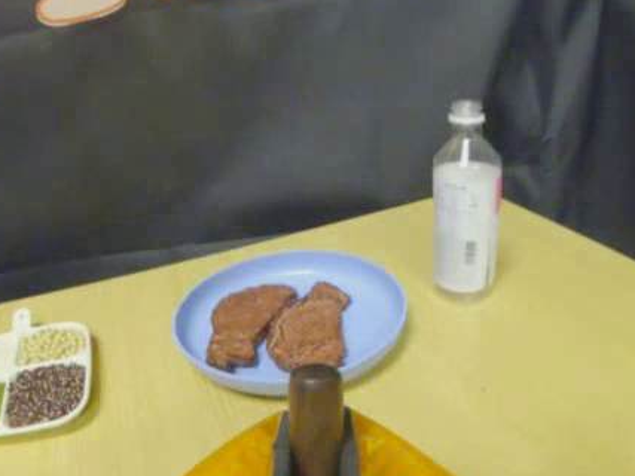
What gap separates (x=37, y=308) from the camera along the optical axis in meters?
0.509

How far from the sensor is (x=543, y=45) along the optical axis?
0.784 meters

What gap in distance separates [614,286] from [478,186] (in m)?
0.200

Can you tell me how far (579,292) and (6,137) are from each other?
72.4 cm

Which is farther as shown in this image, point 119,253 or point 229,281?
point 119,253

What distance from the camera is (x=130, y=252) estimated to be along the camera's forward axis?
27.16 inches

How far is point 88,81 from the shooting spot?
56.1cm

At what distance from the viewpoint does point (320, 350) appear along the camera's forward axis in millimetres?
378

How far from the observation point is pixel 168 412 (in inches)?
13.45

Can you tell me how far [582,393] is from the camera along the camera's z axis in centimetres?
30.9

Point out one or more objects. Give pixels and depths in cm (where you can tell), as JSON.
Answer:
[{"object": "blue plate", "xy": [374, 304], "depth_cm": 44.9}, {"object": "spoon", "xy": [316, 469], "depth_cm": 10.9}, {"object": "clear bottle", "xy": [469, 203]}]

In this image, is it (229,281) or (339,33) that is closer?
(229,281)

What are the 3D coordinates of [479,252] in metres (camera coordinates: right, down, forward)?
(0.154, 0.016, 0.446)

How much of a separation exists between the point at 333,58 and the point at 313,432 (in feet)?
2.189

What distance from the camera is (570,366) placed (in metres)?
0.340

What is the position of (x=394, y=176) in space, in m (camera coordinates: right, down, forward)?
(0.126, -0.115, 0.781)

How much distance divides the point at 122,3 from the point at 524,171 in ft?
2.515

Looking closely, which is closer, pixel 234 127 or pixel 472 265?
pixel 472 265
